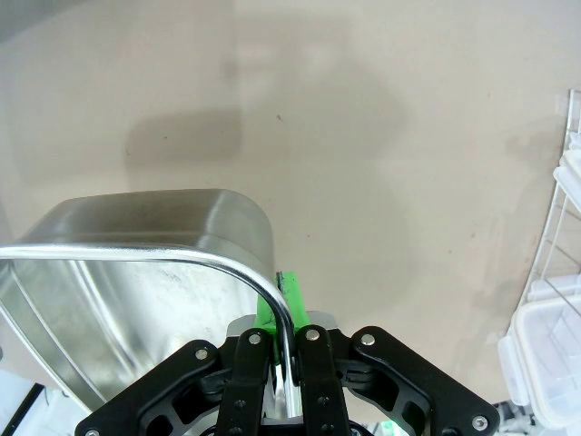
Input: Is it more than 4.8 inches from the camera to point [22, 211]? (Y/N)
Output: Y
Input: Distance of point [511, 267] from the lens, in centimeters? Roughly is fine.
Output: The depth is 28 centimeters.
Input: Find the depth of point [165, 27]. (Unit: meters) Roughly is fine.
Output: Estimated at 0.20 meters.
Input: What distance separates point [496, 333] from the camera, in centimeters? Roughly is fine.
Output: It's 32 centimeters away.
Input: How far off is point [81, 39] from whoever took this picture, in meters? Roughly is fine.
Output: The depth is 0.20 meters.
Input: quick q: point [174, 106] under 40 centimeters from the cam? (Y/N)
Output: Y
